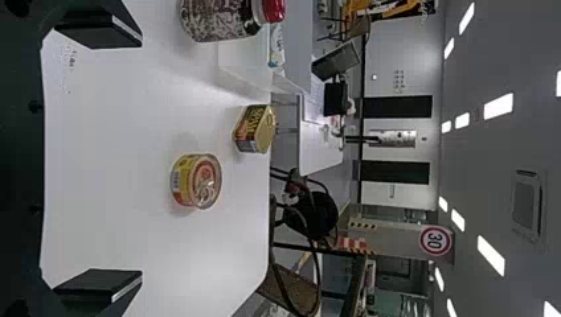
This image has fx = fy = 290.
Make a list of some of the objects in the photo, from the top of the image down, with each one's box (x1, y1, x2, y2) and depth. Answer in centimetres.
1. glass jar with red lid: [179, 0, 286, 42], 36.5 cm
2. white desk: [41, 1, 270, 317], 29.4 cm
3. black office chair: [316, 15, 373, 42], 439.0 cm
4. black computer monitor: [312, 42, 361, 81], 135.8 cm
5. white desk: [274, 94, 344, 176], 154.3 cm
6. yellow round tin can: [171, 155, 222, 209], 37.8 cm
7. black office chair: [257, 168, 339, 317], 184.5 cm
8. speed limit sign: [419, 226, 453, 256], 444.8 cm

